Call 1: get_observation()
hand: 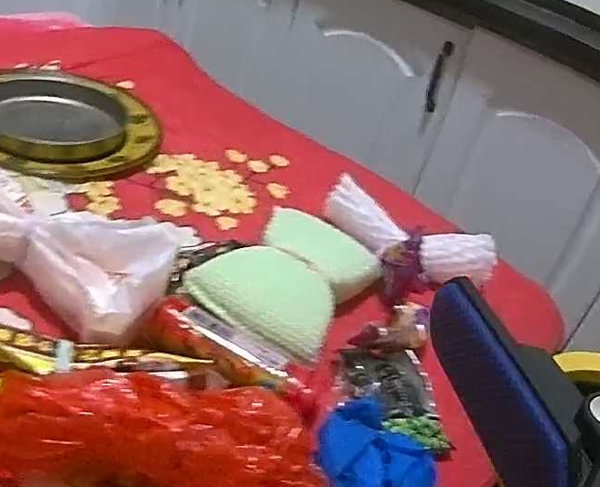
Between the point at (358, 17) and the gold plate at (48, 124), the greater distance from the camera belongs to the point at (358, 17).
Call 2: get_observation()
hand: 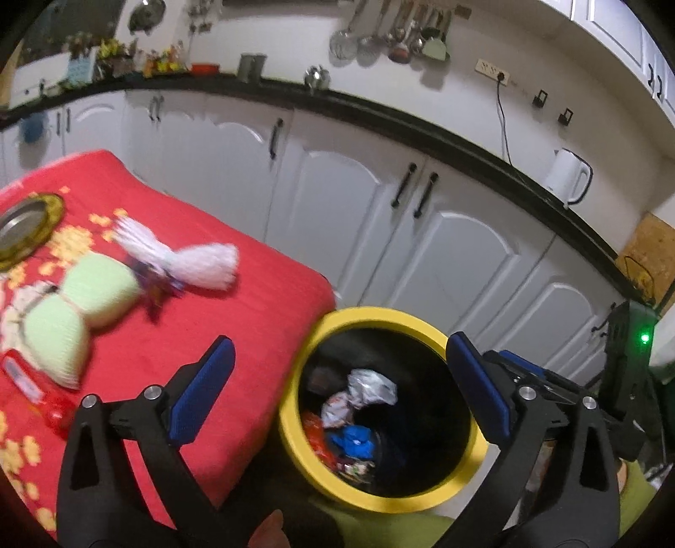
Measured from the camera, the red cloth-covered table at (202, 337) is 7.4 inches away.
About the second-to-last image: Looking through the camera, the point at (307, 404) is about 10.6 inches away.
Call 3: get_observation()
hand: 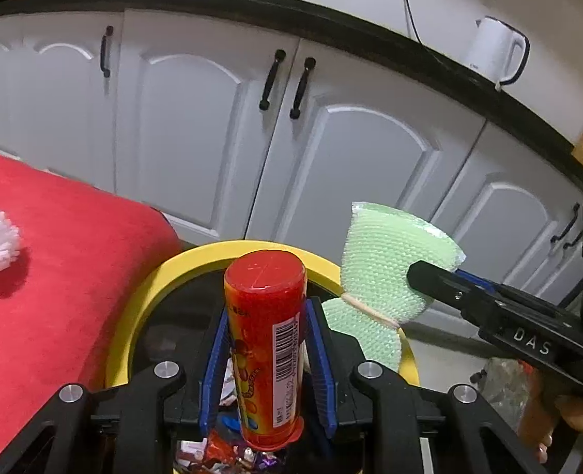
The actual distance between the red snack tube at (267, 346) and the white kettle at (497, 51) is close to 40.6 inches.
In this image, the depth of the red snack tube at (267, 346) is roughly 3.9 inches.
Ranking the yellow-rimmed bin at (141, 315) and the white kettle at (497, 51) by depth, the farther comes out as the white kettle.
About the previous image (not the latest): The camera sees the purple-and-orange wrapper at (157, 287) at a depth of 7.3 inches.
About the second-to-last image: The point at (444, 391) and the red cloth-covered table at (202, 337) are 13.2 inches apart.
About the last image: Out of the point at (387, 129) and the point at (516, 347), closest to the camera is the point at (516, 347).
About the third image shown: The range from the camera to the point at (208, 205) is 30.3 inches.
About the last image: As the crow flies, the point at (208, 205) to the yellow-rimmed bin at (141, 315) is 22.0 inches.
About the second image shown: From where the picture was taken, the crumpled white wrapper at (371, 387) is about 15.0 inches away.
